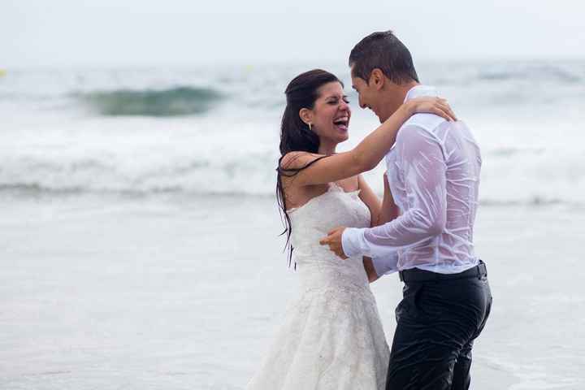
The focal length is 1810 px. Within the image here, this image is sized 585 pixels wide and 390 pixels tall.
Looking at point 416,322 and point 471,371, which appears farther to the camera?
point 471,371

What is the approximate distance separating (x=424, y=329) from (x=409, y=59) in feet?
2.92

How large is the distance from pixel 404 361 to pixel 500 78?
38975mm

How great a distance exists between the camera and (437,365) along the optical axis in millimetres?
5742

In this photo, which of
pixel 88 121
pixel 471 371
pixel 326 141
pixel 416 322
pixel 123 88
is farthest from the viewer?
pixel 123 88

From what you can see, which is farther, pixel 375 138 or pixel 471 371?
pixel 471 371

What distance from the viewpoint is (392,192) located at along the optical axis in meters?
6.00

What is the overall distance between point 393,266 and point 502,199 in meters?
16.2

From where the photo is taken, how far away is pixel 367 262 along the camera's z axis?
22.1ft

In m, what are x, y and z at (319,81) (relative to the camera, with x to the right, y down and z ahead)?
(0.10, -0.43, 6.80)

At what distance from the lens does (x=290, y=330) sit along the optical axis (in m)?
6.47

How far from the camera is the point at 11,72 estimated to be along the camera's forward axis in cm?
6131

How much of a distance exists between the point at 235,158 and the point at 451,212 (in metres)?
22.8

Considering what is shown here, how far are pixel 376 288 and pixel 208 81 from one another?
36374 millimetres

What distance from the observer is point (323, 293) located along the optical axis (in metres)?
6.47

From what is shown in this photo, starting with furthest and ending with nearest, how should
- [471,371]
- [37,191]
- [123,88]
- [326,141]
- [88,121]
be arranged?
[123,88] → [88,121] → [37,191] → [471,371] → [326,141]

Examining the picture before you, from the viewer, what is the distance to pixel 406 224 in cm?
554

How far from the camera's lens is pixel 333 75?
6.82m

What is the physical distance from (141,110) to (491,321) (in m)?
34.3

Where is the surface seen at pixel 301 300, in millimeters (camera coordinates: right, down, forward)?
(34, 379, 6516)

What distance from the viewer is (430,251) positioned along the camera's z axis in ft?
18.9

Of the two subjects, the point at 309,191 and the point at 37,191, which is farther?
the point at 37,191

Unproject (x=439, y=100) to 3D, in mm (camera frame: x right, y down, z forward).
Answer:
(461, -297, 5684)
